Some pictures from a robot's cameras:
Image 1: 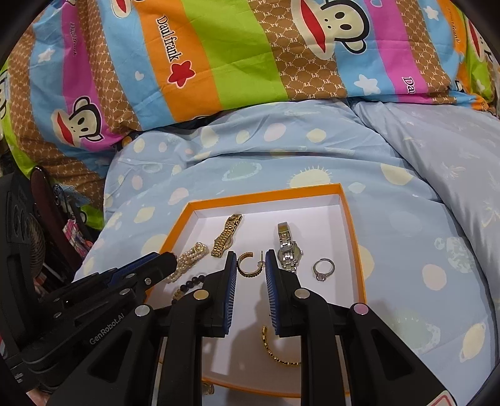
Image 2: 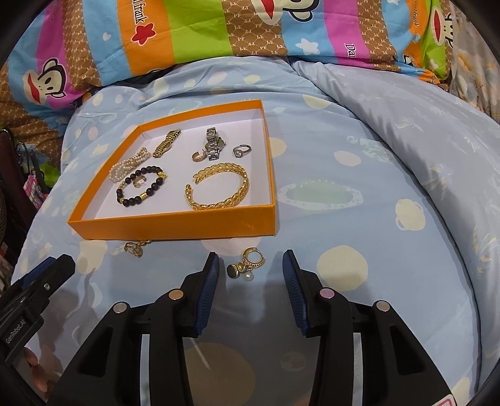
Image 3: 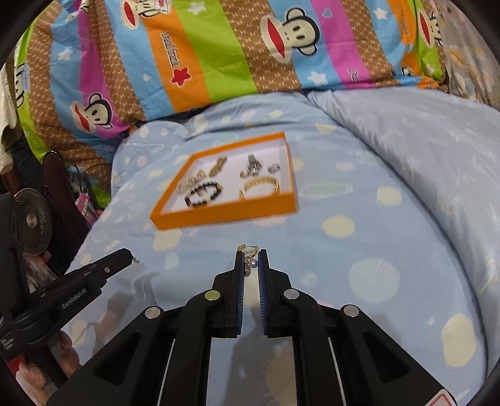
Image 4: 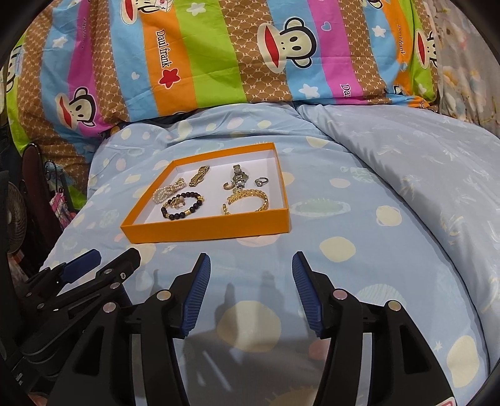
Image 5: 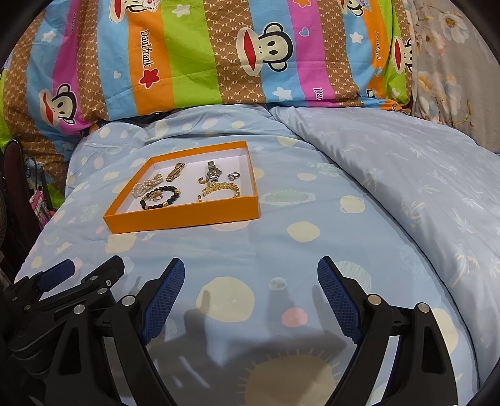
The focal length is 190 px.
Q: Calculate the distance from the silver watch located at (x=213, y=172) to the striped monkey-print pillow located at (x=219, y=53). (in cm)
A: Around 44.1 centimetres
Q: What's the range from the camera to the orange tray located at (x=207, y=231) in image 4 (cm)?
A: Around 20.0 centimetres
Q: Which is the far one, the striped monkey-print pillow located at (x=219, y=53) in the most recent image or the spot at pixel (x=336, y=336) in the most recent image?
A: The striped monkey-print pillow located at (x=219, y=53) in the most recent image
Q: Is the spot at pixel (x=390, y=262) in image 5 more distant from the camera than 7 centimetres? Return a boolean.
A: True
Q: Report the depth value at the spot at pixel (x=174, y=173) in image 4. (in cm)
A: Around 36.5 centimetres
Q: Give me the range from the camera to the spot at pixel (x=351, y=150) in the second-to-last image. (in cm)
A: Around 31.0 centimetres
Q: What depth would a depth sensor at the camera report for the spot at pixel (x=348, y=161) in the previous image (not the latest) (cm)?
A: Around 29.5 centimetres
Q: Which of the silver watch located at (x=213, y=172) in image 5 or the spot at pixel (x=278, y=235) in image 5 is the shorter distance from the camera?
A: The spot at pixel (x=278, y=235) in image 5
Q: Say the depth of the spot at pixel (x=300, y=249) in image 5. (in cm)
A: Around 18.1 centimetres
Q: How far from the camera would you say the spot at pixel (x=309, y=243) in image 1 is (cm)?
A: Around 19.2 centimetres
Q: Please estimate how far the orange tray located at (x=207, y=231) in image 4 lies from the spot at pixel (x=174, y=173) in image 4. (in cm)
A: Around 21.9 centimetres
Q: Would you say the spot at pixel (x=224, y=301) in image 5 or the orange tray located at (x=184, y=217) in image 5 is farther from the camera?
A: The orange tray located at (x=184, y=217) in image 5
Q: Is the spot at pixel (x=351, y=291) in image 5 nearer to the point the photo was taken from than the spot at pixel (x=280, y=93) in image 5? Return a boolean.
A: True
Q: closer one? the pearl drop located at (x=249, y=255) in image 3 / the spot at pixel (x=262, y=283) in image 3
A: The spot at pixel (x=262, y=283) in image 3
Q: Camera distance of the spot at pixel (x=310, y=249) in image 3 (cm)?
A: Around 18.1 centimetres
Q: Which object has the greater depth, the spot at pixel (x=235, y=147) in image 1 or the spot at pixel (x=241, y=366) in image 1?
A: The spot at pixel (x=235, y=147) in image 1
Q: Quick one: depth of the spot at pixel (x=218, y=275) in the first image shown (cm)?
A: Around 9.5 centimetres
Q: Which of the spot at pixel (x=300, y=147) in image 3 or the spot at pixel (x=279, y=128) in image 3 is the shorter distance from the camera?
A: The spot at pixel (x=300, y=147) in image 3
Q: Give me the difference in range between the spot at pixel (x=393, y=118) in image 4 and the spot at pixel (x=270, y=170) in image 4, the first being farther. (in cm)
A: Around 6.8 centimetres
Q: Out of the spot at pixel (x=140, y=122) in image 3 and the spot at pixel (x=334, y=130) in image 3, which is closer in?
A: The spot at pixel (x=334, y=130) in image 3
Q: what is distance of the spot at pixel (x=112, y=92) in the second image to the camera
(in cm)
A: Around 38.5 centimetres
